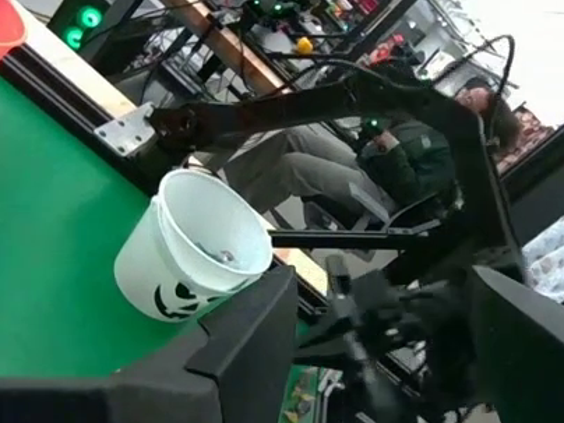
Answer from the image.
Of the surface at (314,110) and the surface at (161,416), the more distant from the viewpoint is the surface at (314,110).
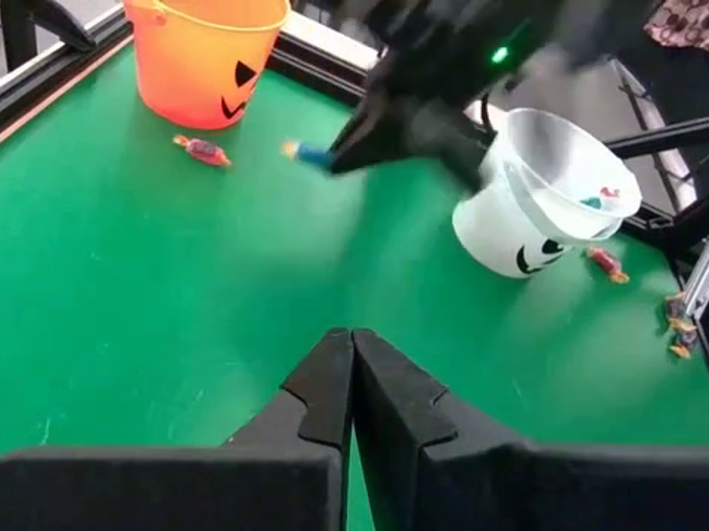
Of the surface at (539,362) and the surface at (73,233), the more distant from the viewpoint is the surface at (539,362).
